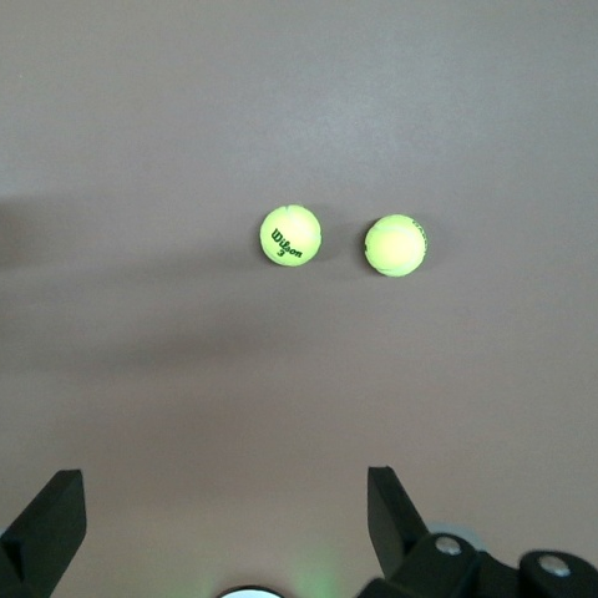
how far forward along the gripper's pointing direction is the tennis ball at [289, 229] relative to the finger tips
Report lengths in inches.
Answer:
14.1 inches
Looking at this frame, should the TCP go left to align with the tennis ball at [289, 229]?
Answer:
No
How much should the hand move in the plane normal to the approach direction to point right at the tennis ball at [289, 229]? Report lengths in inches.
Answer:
1.9 inches to the right / 3.7 inches up
